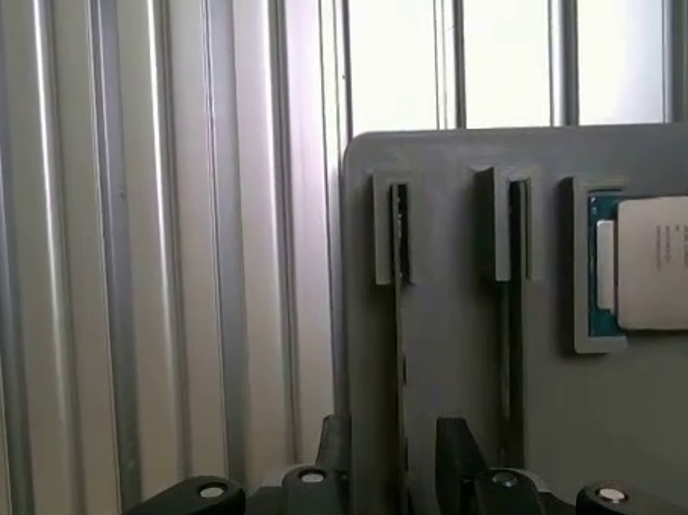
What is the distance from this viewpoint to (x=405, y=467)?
0.660 ft

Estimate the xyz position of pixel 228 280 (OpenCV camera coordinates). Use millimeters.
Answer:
(-42, 9, 214)

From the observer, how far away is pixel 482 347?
0.667ft

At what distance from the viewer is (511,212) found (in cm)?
18.2

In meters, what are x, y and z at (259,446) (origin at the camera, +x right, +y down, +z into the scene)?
(-0.030, 0.068, 0.214)

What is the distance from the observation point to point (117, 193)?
0.703 ft

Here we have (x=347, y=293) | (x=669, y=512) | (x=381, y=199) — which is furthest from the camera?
(x=347, y=293)

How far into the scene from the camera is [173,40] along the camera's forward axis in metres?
0.211

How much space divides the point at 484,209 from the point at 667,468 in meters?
0.112

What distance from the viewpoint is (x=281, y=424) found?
8.42 inches

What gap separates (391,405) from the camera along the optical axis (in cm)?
20.7

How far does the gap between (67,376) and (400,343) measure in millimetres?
121

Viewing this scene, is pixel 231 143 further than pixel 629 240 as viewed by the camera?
Yes

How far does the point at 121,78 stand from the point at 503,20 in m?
0.136

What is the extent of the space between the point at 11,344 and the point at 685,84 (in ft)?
0.849

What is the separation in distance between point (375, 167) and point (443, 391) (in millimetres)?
80

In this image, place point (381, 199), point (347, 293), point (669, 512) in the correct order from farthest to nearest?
1. point (347, 293)
2. point (381, 199)
3. point (669, 512)

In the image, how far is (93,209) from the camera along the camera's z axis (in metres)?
0.213

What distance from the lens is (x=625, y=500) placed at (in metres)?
0.101

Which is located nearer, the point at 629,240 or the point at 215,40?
the point at 629,240

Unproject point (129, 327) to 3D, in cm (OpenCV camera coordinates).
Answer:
(-7.8, 2.6, 21.5)

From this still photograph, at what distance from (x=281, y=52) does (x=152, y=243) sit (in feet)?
0.268
